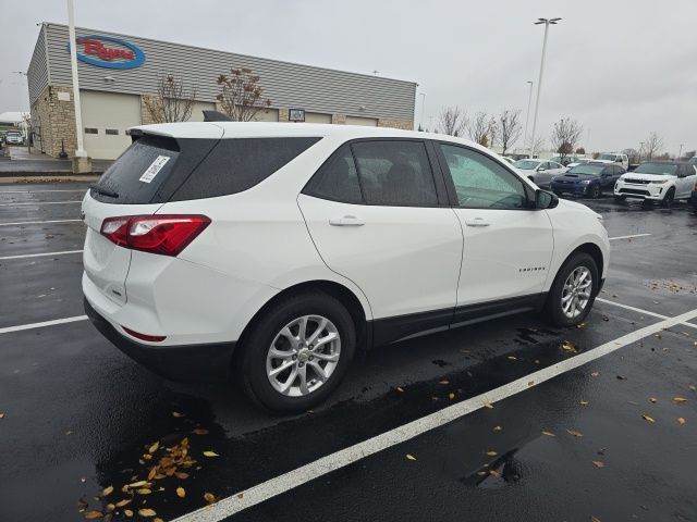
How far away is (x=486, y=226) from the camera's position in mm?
4008

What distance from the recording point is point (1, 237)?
8.34 m

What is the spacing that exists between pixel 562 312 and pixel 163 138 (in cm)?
394

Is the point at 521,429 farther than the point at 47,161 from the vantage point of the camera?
No

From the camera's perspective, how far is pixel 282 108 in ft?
113

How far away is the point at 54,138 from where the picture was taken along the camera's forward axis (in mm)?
28250

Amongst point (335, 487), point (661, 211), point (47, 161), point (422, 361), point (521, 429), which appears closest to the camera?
point (335, 487)

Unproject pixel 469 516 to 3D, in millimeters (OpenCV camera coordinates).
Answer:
(589, 1238, 2453)

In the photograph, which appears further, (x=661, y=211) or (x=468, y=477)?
(x=661, y=211)

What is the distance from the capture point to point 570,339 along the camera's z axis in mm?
4809

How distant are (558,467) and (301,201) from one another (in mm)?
2144

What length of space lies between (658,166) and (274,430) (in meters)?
22.7

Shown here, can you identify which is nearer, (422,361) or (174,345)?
(174,345)

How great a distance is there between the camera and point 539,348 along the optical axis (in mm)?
4566

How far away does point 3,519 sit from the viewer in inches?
91.3

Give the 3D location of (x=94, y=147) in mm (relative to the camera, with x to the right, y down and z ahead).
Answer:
(-14561, -6517, 28969)

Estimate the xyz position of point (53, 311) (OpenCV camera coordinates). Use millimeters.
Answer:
(-2930, 504, 5031)

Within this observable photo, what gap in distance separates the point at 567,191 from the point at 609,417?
813 inches

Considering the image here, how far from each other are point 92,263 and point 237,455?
1533 millimetres

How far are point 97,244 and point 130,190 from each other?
465 mm

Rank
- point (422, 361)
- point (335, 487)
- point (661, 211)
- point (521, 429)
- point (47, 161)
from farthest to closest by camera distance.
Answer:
point (47, 161)
point (661, 211)
point (422, 361)
point (521, 429)
point (335, 487)

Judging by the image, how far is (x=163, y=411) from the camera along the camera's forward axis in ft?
10.8

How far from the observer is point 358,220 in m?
3.28
